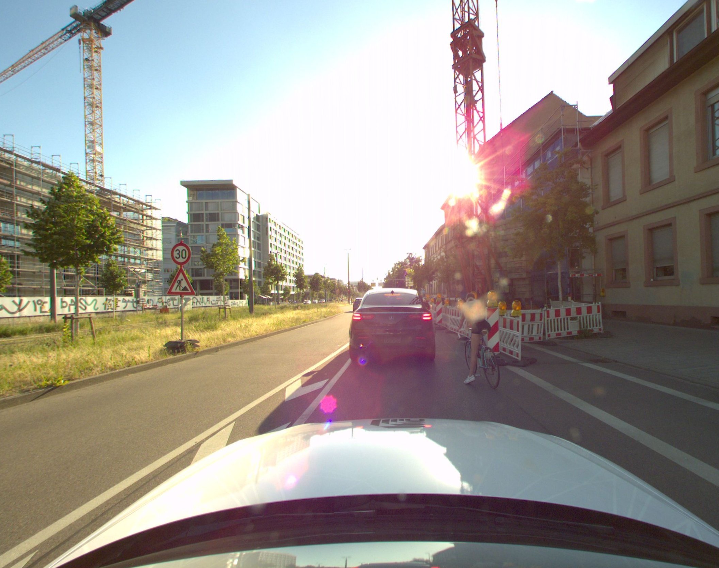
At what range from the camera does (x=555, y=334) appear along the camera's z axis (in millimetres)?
9718

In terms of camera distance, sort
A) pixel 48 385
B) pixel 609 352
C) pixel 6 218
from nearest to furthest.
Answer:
pixel 48 385 < pixel 609 352 < pixel 6 218

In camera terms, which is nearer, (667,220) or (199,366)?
(199,366)

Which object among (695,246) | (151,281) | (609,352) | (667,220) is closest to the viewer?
(609,352)

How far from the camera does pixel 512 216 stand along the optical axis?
1188 centimetres

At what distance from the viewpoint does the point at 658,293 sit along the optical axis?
11.1 meters

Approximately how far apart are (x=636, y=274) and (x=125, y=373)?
54.3 ft

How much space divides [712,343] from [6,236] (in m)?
61.8

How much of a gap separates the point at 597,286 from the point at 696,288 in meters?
4.90

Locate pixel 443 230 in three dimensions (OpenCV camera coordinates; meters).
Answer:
(13.61, -8.34, 51.59)

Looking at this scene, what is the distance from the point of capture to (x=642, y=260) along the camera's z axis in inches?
466

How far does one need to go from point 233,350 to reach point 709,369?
11027mm

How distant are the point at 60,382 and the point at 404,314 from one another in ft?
19.6

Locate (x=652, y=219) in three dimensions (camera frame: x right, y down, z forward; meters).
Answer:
(10.96, -2.38, 11.32)

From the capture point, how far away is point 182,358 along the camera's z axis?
28.5ft

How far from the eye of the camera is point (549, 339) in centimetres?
1023

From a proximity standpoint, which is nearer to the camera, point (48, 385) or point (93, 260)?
point (48, 385)

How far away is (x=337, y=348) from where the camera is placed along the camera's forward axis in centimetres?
979

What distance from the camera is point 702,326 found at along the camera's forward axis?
9.41 m

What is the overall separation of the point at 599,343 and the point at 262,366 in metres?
9.16

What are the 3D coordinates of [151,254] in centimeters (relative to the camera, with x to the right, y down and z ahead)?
(-3886, -542, 6745)

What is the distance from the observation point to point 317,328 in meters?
16.1

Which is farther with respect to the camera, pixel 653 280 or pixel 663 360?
pixel 653 280
